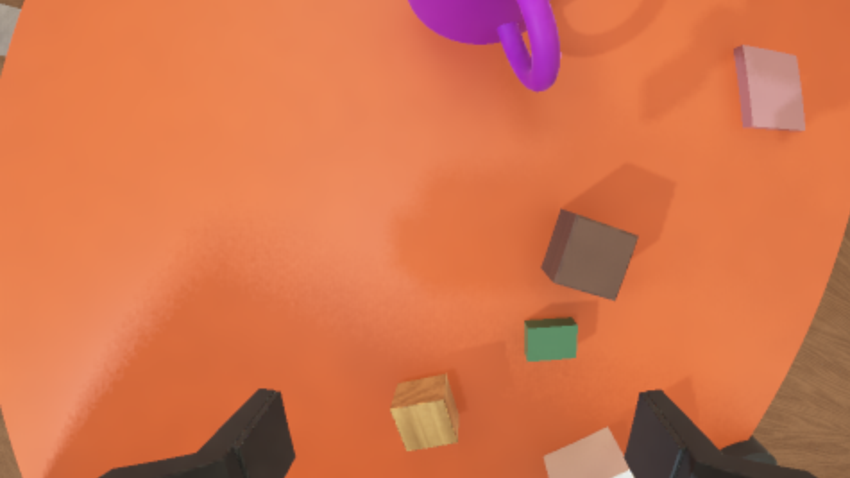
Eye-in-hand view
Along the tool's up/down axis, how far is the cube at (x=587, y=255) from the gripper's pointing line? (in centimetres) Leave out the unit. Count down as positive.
-2.3
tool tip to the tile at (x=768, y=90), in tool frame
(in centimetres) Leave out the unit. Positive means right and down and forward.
(17.6, -11.4, 11.2)
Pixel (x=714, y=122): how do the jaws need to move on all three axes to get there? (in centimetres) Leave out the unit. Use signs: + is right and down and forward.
(14.1, -9.1, 12.1)
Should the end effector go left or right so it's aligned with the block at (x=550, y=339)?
right
